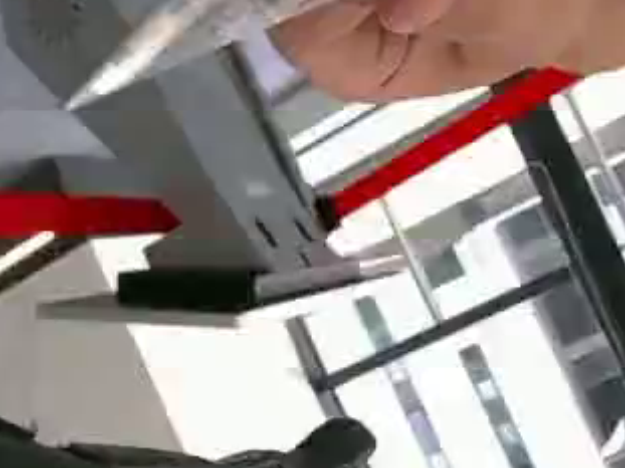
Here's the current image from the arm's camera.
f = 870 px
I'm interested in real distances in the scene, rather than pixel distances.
The vector from pixel <224, 145> to pixel <97, 21> has a length of 23 centimeters.
Relative to the camera, pixel <97, 21> sits at a depth of 129 centimeters.
From the viewpoint of this photo, pixel <224, 145> is 131 centimeters away.
The depth of pixel <25, 209> is 108 centimeters.
The camera is separated from pixel <230, 221> by 122 centimeters.
The actual distance between pixel <3, 382> and pixel <187, 242> is close to 254 centimeters.
Going straight from pixel <25, 209> to pixel <230, 221> covers 26 centimeters.
The distance from the camera to pixel <368, 276> is 137 centimeters.
